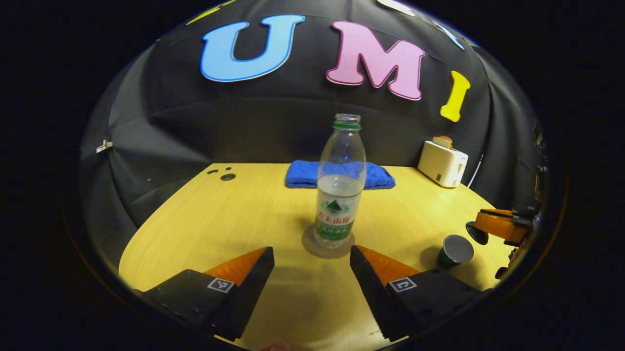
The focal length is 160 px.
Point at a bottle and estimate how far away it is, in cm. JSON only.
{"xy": [342, 173], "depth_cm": 17.8}
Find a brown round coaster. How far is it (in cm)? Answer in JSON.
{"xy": [324, 252], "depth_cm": 24.0}
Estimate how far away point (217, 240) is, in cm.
23.8
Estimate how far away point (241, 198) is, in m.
0.371
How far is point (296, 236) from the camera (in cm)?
27.7
